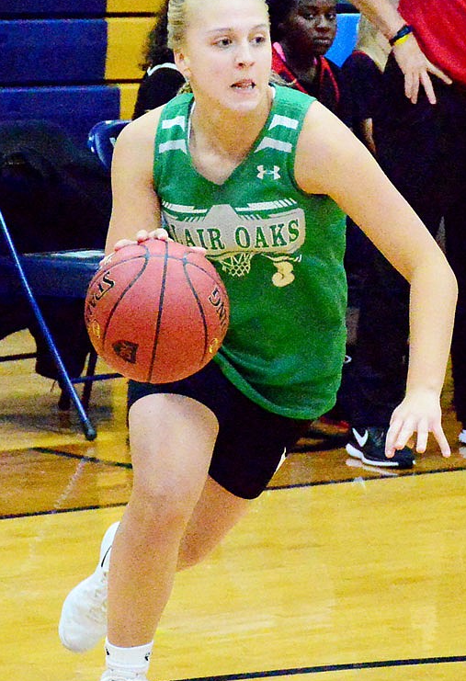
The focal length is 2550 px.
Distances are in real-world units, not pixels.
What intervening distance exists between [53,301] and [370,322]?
1893 mm

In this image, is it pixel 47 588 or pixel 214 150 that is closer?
pixel 214 150

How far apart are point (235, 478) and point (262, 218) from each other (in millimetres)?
589

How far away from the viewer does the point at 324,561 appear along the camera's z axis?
688cm

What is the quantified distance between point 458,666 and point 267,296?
1055 millimetres

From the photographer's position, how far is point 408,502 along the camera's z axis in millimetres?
7898

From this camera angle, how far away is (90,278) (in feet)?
30.0

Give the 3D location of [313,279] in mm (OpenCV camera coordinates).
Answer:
(158, -118, 4969)

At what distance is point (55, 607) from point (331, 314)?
1495 mm

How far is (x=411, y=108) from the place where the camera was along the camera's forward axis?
26.7ft

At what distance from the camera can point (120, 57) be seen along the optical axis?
531 inches

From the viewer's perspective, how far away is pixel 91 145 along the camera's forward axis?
999 centimetres

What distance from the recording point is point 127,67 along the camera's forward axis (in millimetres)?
13517

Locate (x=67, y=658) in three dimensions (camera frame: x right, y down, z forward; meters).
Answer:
(-0.37, 0.71, 5.68)

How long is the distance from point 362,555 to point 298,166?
240 cm

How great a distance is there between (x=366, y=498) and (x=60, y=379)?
2.20m

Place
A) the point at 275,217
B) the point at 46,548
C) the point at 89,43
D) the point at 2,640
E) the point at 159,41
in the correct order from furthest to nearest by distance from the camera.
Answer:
the point at 89,43 > the point at 159,41 > the point at 46,548 > the point at 2,640 > the point at 275,217

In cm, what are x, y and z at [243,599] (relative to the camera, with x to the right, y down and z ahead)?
(3, 65, 634)

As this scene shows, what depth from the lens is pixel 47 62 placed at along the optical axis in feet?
42.9

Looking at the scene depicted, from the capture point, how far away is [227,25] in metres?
4.71

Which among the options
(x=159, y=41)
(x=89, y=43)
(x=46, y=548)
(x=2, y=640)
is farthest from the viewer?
(x=89, y=43)

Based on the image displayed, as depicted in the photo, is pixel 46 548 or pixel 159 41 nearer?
pixel 46 548

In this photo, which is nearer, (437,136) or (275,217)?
(275,217)
